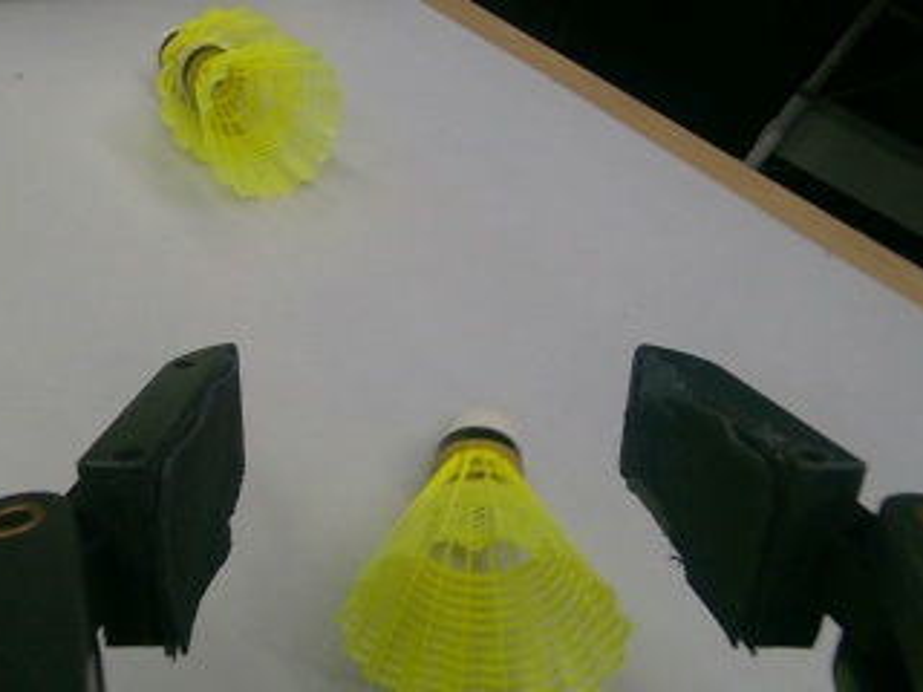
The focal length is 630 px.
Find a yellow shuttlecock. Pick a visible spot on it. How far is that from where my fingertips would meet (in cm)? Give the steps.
Where the fingertips would meet: pixel (429, 382), depth ~ 11.2 cm
Yellow shuttlecock: pixel (246, 82), depth ~ 26.7 cm
Ahead = object depth - fingertip depth = 26.7 - 11.2 = 15.5 cm
Right of the fingertips ~ -6.6 cm
Down from the fingertips ~ -11.9 cm
Distance = sqrt(ahead**2 + right**2 + down**2) = sqrt(15.5**2 + (-6.6)**2 + (-11.9)**2) = 20.6 cm
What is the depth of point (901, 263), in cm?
41.1
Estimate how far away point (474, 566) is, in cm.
17.8
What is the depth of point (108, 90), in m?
0.298
